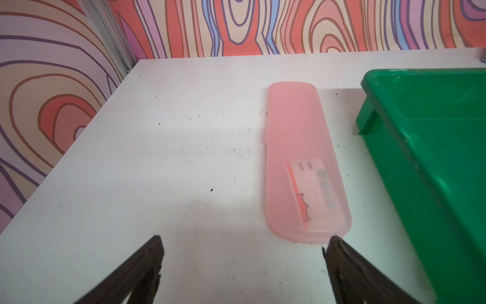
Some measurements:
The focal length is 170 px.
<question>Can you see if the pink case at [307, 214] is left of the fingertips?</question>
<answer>no</answer>
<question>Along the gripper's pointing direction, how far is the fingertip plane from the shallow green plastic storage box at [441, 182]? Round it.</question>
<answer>Approx. 1 in.</answer>
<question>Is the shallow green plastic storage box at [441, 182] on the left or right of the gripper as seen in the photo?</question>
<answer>Right, no doubt.</answer>
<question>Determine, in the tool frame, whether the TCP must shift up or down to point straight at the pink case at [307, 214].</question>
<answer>It's down in the gripper's frame.</answer>
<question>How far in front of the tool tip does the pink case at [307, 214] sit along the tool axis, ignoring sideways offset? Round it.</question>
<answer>About 2 in, forward only.</answer>
